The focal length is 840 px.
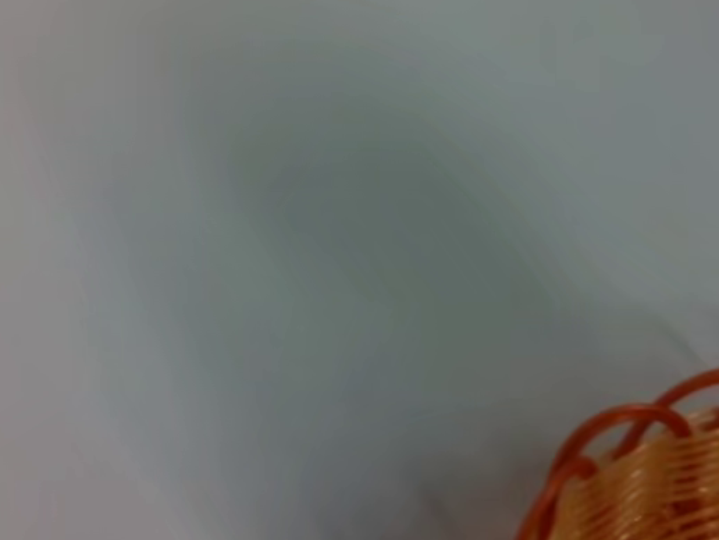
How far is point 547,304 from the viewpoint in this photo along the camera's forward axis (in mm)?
251

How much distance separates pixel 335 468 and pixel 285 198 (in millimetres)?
81

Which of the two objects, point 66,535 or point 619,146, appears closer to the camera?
point 66,535

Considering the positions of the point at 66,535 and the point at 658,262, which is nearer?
the point at 66,535

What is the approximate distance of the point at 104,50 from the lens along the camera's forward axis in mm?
260

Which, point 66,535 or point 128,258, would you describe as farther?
point 128,258

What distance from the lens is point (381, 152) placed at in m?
0.264

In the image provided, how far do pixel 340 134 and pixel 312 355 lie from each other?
0.075 m

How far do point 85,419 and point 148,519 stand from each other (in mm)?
29

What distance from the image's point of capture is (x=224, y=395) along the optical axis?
21.7cm

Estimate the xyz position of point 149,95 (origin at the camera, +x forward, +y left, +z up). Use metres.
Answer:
(0.256, 0.064, 0.053)

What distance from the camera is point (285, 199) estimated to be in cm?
24.8

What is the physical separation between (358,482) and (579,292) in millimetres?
91

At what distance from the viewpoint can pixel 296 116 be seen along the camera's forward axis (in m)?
0.264

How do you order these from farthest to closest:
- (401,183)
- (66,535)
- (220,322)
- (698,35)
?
(698,35) → (401,183) → (220,322) → (66,535)

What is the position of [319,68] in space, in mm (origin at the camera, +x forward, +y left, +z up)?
(274, 13, 65)

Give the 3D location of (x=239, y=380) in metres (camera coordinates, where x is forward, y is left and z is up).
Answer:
(0.220, 0.031, -0.029)

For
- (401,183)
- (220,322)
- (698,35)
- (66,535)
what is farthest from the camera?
(698,35)

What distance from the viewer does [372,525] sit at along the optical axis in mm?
209

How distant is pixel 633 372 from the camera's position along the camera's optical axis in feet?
0.809

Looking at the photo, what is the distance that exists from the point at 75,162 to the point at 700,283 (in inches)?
7.49

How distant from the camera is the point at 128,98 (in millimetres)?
254

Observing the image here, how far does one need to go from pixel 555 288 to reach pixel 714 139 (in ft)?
0.298
